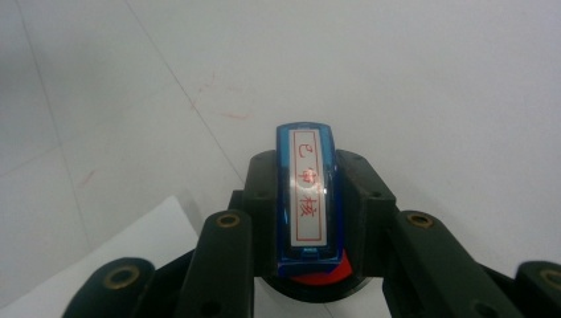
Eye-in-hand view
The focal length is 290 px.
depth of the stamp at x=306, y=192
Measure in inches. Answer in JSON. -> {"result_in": 3.4}
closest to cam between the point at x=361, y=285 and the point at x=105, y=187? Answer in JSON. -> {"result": "point at x=361, y=285"}
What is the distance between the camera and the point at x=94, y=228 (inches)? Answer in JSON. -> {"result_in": 6.5}
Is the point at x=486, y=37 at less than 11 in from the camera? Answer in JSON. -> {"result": true}
